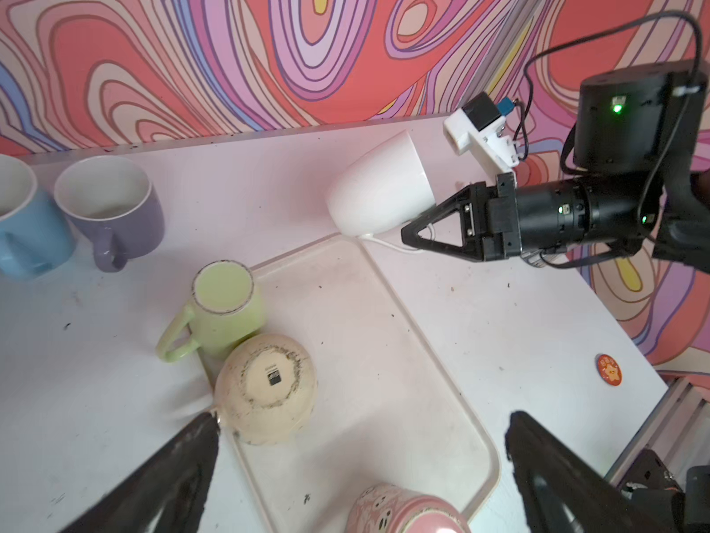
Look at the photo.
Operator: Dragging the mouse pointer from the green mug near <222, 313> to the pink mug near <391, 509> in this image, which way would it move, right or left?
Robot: right
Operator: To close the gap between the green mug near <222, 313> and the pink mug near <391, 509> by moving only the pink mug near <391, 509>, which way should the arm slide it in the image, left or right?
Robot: left
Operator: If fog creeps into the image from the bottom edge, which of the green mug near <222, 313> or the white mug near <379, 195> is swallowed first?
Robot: the green mug
